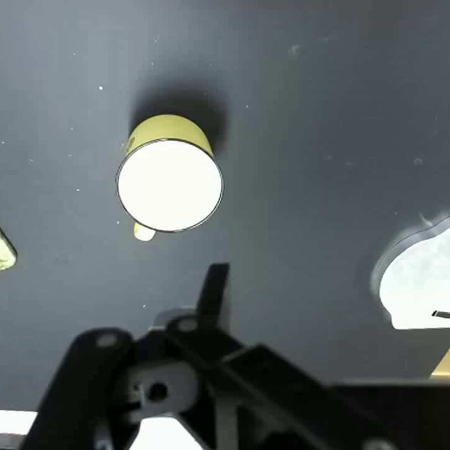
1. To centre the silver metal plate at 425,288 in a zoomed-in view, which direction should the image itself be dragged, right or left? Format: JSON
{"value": "left"}
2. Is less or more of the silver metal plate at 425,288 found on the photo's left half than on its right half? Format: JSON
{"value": "less"}
